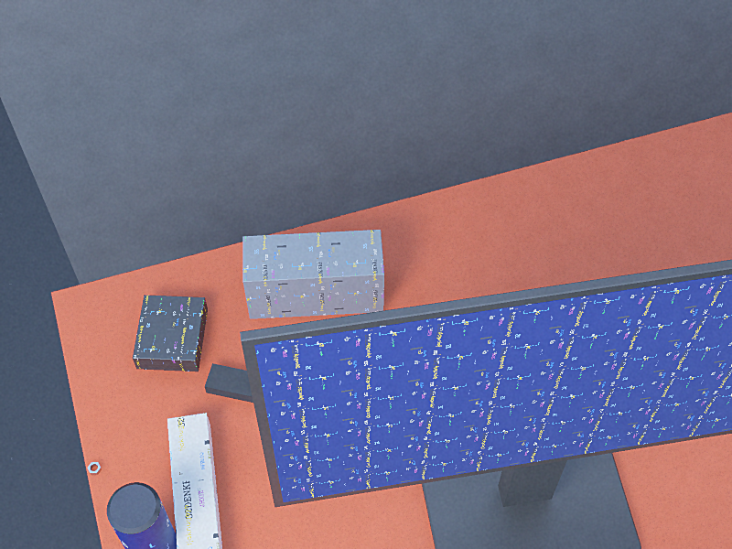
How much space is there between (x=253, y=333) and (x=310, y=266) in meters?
0.50

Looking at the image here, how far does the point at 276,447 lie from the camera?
938 millimetres

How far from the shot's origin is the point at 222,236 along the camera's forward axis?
6.245 feet

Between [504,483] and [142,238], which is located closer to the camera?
[504,483]

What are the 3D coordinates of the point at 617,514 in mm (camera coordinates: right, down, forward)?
(275, 263, 1194)

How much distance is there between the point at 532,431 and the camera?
1.00m

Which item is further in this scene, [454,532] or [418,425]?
[454,532]

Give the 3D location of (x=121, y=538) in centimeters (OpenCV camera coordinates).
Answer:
(-24.4, 26.3, 108.4)

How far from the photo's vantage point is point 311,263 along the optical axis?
1276mm

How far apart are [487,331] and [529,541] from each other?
1.444ft

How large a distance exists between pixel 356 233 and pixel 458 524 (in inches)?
14.10

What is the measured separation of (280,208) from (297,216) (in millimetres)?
48

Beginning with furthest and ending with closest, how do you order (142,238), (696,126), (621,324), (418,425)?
1. (142,238)
2. (696,126)
3. (418,425)
4. (621,324)

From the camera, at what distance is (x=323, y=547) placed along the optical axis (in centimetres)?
118.5

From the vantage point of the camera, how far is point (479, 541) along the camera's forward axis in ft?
3.87

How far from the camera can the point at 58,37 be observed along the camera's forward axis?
1.43m

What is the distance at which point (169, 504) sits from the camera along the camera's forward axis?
1.21m
